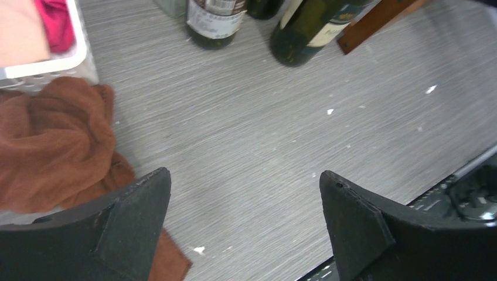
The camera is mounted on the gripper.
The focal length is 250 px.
Prompt: i need the depth for the wine bottle seen at (x=214, y=16)
No need to be exact. Spell it out.
Response: twenty-nine centimetres

Prompt: Is the brown cloth seen at (x=63, y=167) left or right of the robot hand?
Response: left

Prompt: If you want to line up with the wine bottle seen at (x=214, y=16), is it a left or a right move?
Response: left

